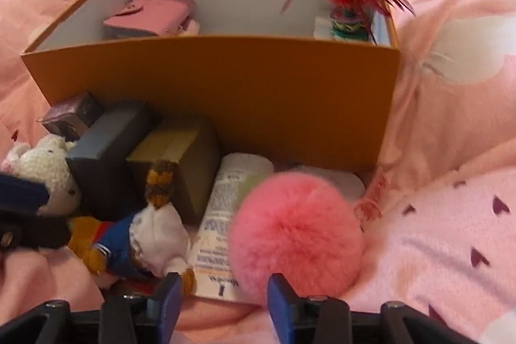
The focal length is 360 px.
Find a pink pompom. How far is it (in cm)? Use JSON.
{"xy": [298, 229], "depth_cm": 17.7}
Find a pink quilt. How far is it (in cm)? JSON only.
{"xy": [492, 172], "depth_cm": 17.8}
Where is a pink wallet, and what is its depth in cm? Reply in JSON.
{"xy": [152, 14], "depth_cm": 36.5}
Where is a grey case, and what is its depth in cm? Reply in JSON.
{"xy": [105, 158], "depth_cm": 22.6}
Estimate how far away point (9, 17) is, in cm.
39.5
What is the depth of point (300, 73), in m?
0.212
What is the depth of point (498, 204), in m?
0.151
